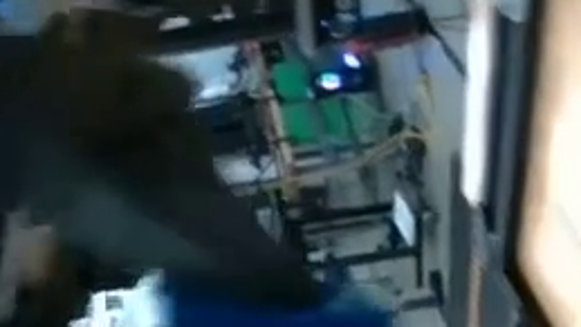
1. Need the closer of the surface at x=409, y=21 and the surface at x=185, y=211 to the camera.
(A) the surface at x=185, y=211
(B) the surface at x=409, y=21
A
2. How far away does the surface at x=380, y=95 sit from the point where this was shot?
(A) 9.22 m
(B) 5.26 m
B
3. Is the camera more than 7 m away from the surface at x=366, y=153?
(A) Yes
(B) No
B
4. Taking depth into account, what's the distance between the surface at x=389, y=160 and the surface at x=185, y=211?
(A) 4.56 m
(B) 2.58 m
A
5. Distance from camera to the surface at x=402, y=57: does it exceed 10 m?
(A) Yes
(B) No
B
